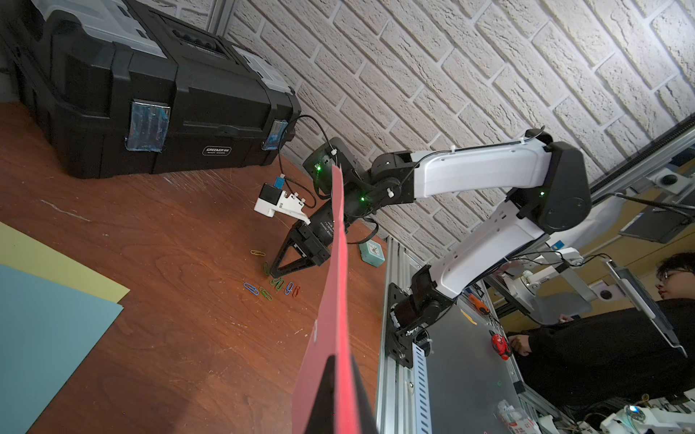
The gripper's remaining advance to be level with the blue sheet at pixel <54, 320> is 11.7 cm.
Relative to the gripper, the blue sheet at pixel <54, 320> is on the left.
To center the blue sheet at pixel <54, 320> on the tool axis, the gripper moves 29.2 cm left and 10.5 cm down.
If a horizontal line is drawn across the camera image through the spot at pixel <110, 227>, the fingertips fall below it.
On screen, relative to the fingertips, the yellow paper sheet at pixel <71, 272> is higher.
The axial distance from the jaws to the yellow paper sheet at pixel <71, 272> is 16.2 cm.
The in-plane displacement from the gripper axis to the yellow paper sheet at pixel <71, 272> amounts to 30.8 cm left and 8.3 cm down.
